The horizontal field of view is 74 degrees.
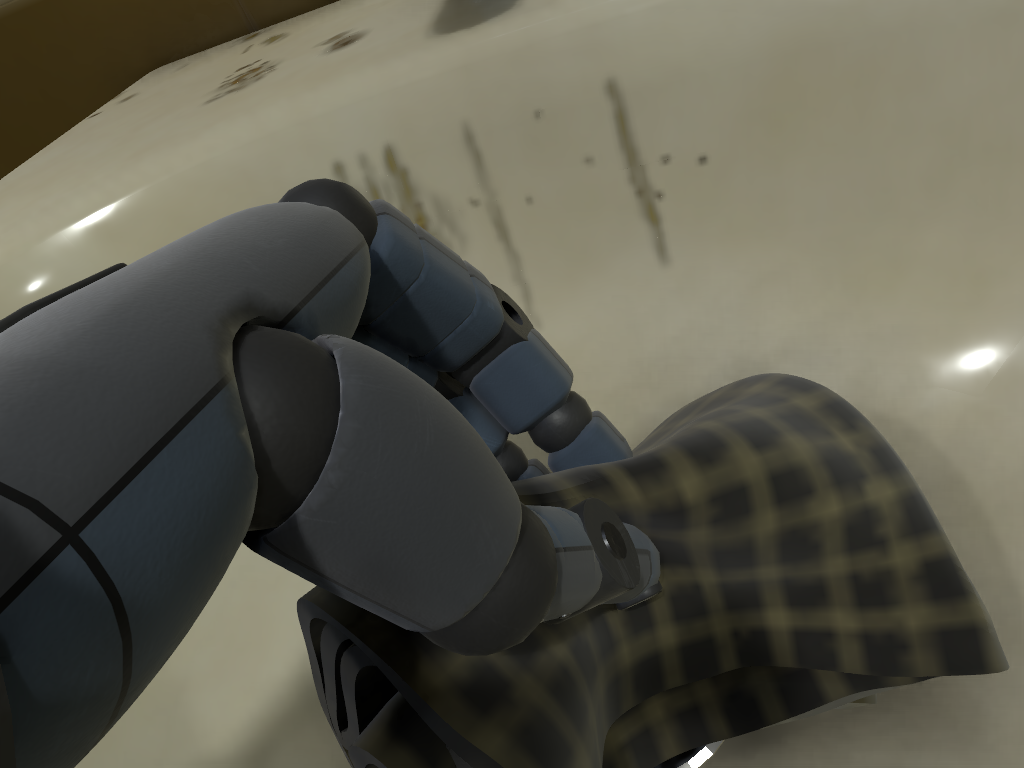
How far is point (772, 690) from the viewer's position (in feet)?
0.48

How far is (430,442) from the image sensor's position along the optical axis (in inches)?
3.09

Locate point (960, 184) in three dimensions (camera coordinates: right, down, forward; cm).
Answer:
(11.6, -5.1, 17.5)

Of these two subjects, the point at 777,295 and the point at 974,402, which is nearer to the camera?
the point at 974,402

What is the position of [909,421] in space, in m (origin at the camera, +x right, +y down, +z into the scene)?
(0.109, 0.010, 0.187)

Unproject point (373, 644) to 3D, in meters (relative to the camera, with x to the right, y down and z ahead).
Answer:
(-0.021, 0.040, 0.104)

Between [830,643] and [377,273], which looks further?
[830,643]

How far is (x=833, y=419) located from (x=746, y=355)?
0.215ft

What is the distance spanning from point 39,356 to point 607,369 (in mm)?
185

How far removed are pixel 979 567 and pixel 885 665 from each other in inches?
1.84

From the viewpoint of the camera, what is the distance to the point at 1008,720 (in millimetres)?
140

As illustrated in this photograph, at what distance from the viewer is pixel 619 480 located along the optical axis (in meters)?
0.13

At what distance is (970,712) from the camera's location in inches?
5.71

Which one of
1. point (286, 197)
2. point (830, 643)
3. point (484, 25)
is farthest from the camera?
point (484, 25)

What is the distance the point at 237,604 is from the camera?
214mm

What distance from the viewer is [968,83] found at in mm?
166

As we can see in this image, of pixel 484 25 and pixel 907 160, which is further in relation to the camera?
pixel 484 25

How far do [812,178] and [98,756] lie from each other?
245 millimetres

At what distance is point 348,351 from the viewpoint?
77 millimetres

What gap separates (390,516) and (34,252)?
19.9cm

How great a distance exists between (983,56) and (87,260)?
0.842ft

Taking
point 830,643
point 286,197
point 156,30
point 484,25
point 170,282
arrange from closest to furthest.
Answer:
point 170,282
point 286,197
point 830,643
point 484,25
point 156,30

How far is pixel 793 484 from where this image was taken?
13.4cm
